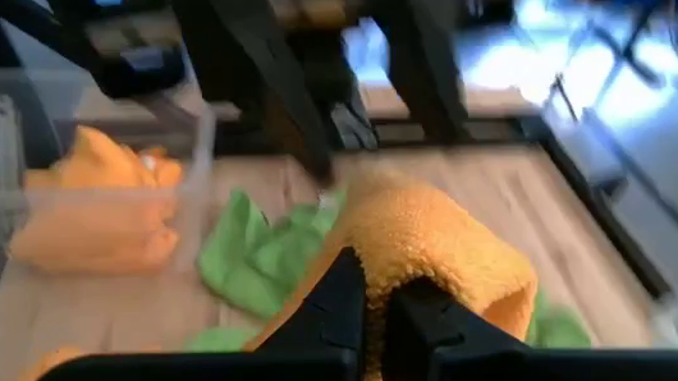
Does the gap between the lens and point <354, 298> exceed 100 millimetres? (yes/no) No.
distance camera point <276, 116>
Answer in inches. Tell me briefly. From the lens, point <276, 116> is about 4.9 inches away.
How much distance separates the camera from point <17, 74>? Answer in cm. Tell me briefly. Point <17, 74> sits 43.5 centimetres from the camera.
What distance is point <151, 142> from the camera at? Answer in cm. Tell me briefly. Seen from the camera, point <151, 142> lies at a depth of 53.9 centimetres.
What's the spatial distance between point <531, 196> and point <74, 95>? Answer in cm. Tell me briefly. The distance of point <531, 196> from point <74, 95> is about 60.2 centimetres.
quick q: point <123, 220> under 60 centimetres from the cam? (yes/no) Yes.
